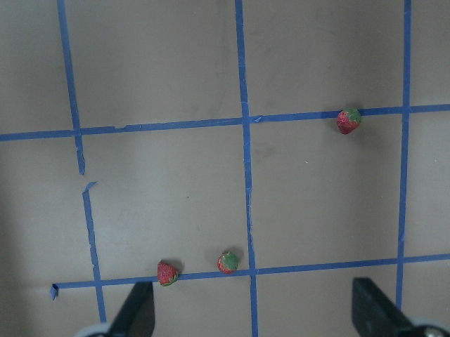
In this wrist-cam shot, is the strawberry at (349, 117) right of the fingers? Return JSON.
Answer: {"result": true}
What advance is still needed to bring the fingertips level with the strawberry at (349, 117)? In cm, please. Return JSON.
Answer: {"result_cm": 30.2}
